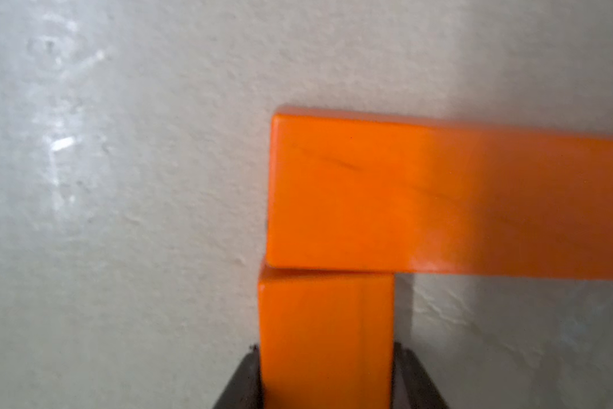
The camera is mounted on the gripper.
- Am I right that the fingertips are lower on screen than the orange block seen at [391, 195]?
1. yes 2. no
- 1
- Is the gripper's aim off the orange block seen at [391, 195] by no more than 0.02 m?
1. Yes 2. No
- 2
